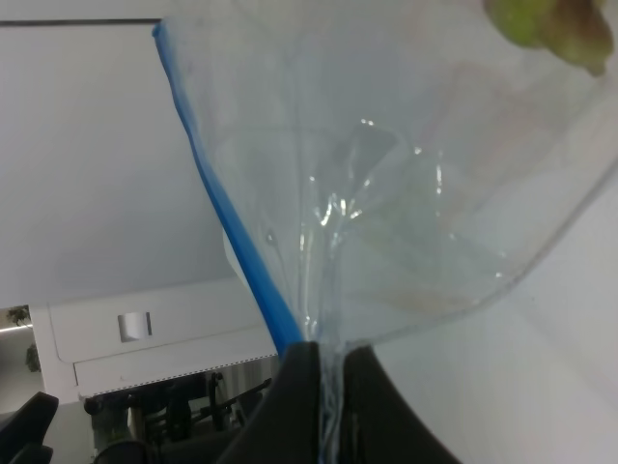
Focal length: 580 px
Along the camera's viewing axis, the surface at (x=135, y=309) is 152 centimeters out.
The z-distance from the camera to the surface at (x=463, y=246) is 29 centimeters.
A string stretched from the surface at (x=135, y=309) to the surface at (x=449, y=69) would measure 136 centimeters.
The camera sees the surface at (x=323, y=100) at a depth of 38 centimeters.
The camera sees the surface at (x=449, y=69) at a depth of 29 centimeters.
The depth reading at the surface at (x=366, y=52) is 35 centimeters.
